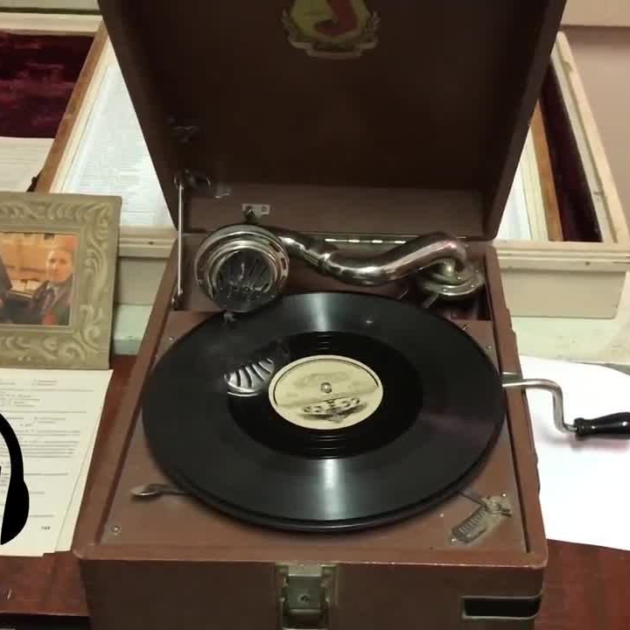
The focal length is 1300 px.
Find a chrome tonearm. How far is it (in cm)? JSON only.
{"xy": [270, 250], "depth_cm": 99.6}
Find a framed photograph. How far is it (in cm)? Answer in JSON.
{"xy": [6, 279], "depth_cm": 109.1}
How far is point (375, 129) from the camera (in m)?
1.07
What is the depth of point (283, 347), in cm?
99.5
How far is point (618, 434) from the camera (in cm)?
101.7
